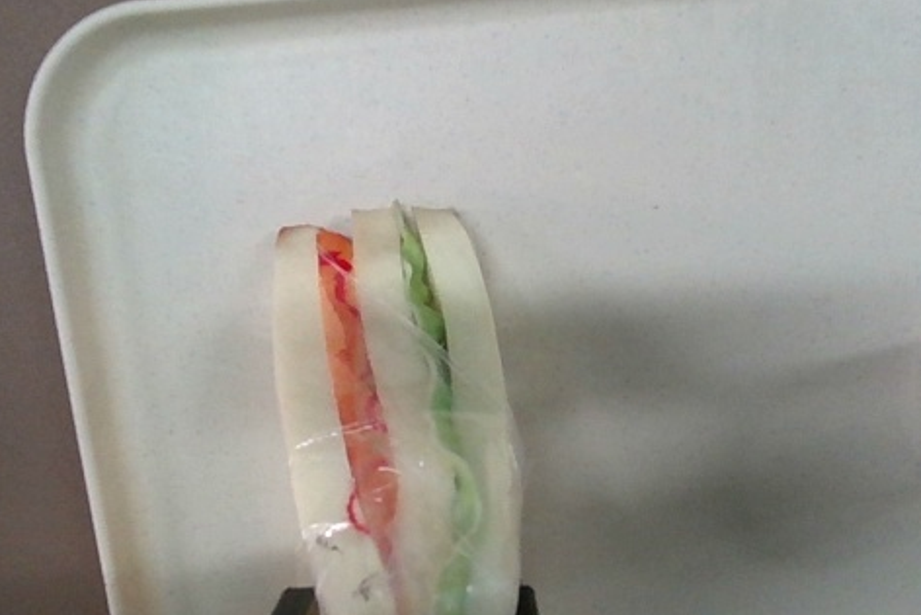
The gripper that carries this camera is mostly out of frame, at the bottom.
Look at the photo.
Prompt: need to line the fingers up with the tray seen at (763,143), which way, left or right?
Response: right

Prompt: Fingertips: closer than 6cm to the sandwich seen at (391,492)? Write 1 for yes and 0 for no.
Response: 1

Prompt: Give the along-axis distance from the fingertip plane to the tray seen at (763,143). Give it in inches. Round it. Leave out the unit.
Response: 2

